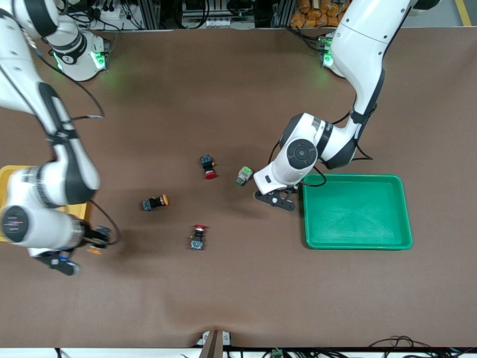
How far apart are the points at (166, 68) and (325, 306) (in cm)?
102.3
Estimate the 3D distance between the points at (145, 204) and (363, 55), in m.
0.755
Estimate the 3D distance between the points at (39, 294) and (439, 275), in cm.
124.2
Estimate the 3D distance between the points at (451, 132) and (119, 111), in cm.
123.0
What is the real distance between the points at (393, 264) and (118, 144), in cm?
101.2
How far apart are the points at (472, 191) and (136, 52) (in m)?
1.334
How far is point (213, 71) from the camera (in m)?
1.271
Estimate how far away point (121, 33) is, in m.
1.353
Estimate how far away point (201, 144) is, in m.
1.178
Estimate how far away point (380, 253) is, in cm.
102.5
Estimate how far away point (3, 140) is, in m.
1.193
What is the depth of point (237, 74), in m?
1.273
